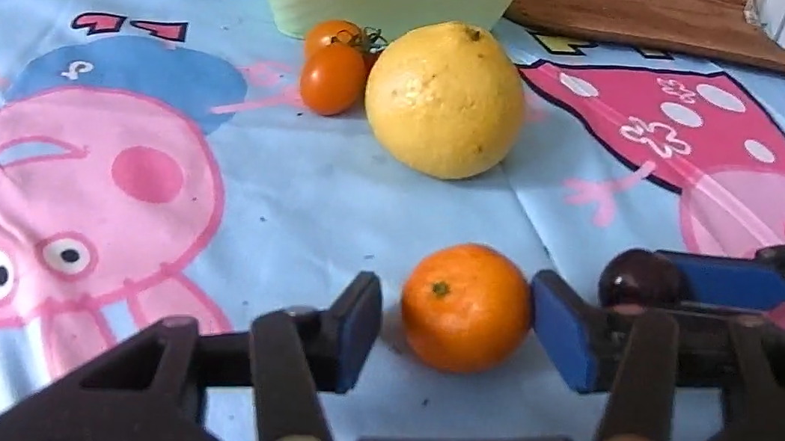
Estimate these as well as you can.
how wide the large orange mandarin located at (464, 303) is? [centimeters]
approximately 3.5 cm
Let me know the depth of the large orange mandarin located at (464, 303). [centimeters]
approximately 14.2 cm
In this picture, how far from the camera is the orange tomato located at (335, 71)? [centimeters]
approximately 23.9 cm
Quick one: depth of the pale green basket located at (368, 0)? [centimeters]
approximately 29.2 cm
